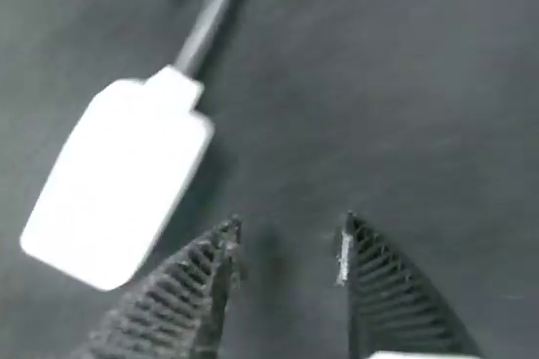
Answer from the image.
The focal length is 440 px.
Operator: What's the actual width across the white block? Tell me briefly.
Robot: Around 3.3 centimetres, I'd say.
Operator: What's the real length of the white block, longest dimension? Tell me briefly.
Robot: Probably 6.3 centimetres.
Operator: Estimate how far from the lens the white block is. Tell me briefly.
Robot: 11.8 centimetres.
